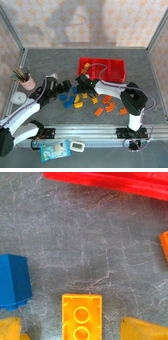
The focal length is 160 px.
<question>Estimate the gripper-frame move that brings the fingertips to the yellow brick located at (81, 327). (Unit: cm)</question>
<answer>0.9 right / 2.5 down / 2.1 forward</answer>
<question>Estimate the gripper-frame move that brings the fingertips to the red tray located at (120, 184). (Unit: cm)</question>
<answer>3.4 right / 7.7 up / 5.0 forward</answer>
